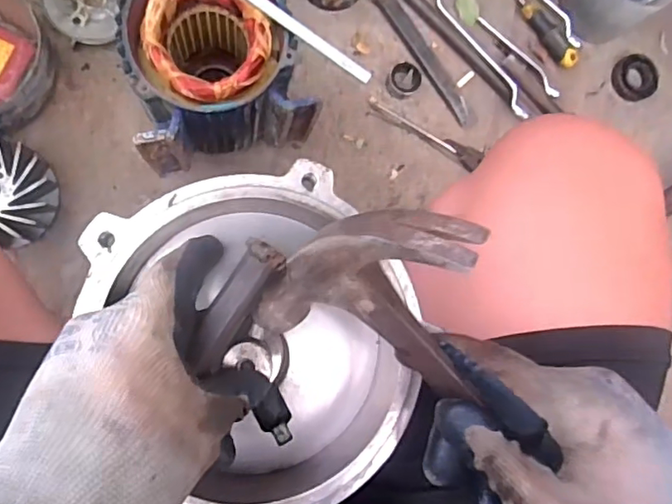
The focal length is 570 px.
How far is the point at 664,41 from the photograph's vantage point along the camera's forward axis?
969 mm

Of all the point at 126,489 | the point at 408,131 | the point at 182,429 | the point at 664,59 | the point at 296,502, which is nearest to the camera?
the point at 126,489

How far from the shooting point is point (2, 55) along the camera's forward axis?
28.94 inches

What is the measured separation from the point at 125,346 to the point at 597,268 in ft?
0.952

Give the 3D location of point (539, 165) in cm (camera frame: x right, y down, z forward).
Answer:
(13.7, -5.9, 39.1)

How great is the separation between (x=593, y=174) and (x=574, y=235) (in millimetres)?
42

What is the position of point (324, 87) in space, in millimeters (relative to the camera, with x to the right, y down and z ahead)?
(-17, -238, 823)

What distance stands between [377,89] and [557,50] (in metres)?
0.282

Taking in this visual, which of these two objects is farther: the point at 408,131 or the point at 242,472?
the point at 408,131

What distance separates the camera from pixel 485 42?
86.4 centimetres

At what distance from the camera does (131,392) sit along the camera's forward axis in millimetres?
224

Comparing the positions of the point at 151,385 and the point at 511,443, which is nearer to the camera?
the point at 151,385

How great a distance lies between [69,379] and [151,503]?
2.35 inches

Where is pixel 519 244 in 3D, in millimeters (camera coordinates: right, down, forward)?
(124, -5, 390)

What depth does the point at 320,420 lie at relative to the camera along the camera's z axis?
1.223 ft

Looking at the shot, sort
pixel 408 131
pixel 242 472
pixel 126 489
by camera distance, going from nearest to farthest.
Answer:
pixel 126 489
pixel 242 472
pixel 408 131

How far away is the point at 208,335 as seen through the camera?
284mm

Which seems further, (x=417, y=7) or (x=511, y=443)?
(x=417, y=7)

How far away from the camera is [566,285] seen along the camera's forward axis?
1.219 ft

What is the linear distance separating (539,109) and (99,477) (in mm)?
795

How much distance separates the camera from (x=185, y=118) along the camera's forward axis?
1.891 feet

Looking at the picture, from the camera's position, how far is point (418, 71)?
32.72 inches

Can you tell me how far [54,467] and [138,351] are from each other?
0.171ft
